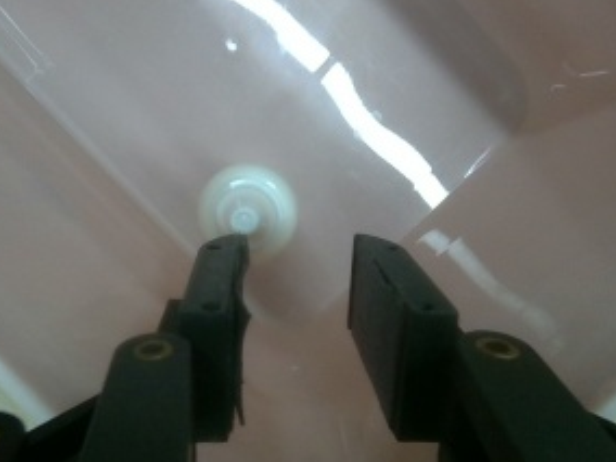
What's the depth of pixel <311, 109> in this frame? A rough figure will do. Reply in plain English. It's about 184 millimetres away.
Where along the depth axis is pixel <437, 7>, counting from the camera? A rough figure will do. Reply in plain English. Its depth is about 184 millimetres.
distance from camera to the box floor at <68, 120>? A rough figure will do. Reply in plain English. 175 millimetres or so.
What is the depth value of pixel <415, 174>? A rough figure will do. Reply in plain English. Depth: 192 millimetres.
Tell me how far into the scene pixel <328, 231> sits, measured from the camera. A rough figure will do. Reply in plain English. Roughly 191 millimetres.
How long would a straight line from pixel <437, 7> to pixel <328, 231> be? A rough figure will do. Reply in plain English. Just about 93 millimetres.
